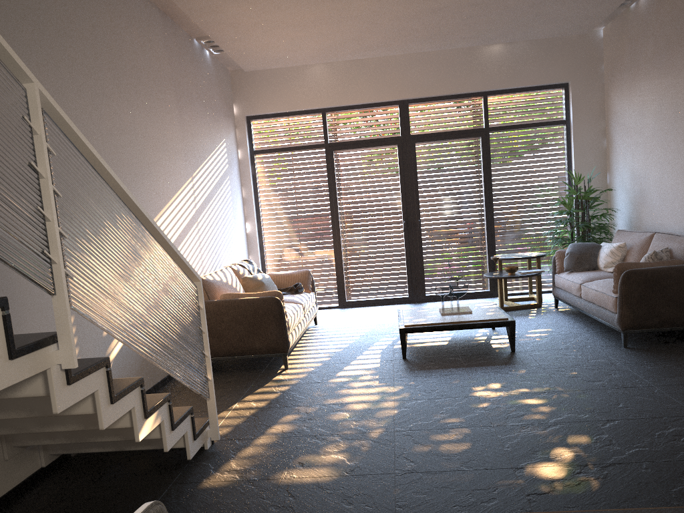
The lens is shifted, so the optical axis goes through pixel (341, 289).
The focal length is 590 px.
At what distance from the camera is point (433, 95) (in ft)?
27.1

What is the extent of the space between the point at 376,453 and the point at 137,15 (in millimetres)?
4413

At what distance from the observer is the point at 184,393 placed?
16.2 feet

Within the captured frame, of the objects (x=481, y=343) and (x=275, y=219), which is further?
(x=275, y=219)

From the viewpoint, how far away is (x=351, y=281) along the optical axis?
8.84m

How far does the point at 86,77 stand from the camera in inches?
169

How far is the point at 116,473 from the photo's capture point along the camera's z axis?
3403mm

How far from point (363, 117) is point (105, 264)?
666cm

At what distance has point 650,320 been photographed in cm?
509

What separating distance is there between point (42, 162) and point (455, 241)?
7.14 metres

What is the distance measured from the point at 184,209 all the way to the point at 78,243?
4.01 m

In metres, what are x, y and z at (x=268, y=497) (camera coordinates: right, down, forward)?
(-0.37, 1.04, 2.93)

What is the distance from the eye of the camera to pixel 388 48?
24.7 feet

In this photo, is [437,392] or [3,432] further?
[437,392]

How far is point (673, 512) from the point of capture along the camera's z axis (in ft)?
3.82

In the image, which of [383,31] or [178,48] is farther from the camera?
[383,31]

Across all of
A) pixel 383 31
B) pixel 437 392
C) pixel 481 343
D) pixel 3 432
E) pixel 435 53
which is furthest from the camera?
pixel 435 53

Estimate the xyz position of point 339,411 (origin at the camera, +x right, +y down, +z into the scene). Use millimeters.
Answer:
(-16, 857, 4150)

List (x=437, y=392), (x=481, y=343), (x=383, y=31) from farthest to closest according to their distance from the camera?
(x=383, y=31) → (x=481, y=343) → (x=437, y=392)

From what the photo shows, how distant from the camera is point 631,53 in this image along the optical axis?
7.10 m

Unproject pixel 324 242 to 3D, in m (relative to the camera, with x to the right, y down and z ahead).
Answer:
(-0.25, -0.70, 8.80)

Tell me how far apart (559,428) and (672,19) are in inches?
192

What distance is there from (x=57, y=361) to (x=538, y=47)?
7.82 metres
